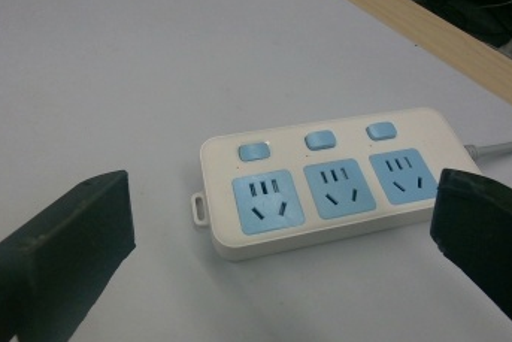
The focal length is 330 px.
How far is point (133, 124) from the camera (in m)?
0.235
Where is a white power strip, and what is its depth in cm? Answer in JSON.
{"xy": [329, 181], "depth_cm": 18.5}
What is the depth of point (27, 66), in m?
0.259
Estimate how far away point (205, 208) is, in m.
0.189
